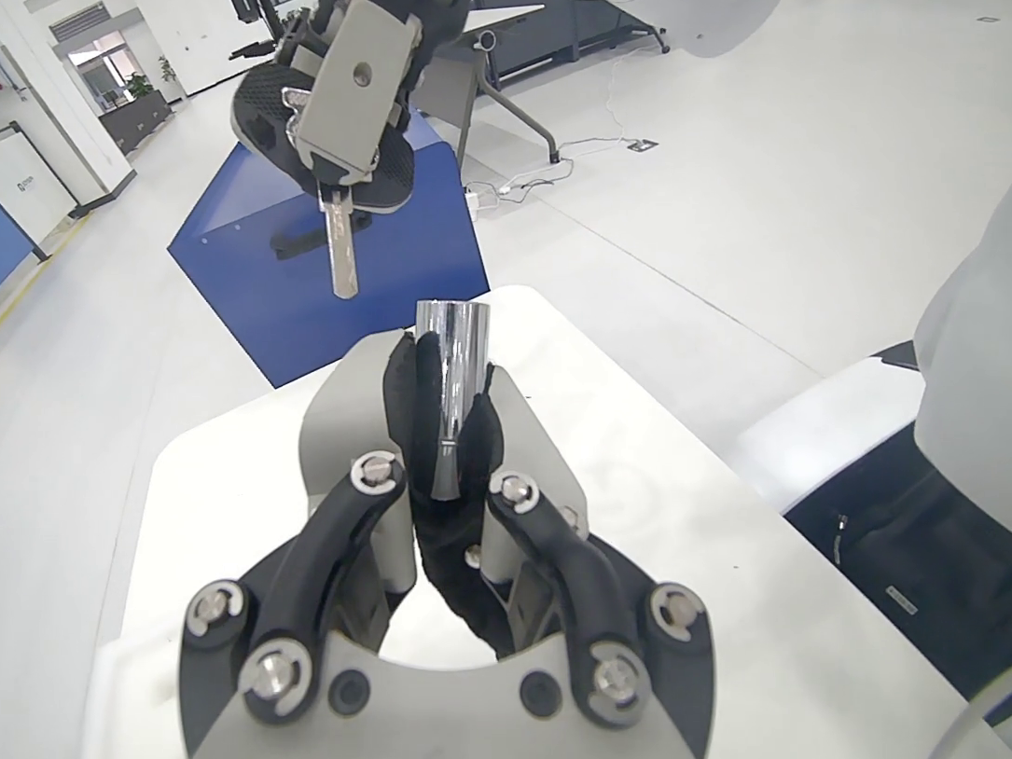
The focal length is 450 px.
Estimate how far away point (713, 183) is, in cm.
190.6
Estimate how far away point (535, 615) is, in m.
0.08
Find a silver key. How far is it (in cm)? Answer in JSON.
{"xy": [333, 201], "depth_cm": 13.3}
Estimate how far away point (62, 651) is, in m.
1.13
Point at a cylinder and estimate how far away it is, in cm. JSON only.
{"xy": [453, 328], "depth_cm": 11.8}
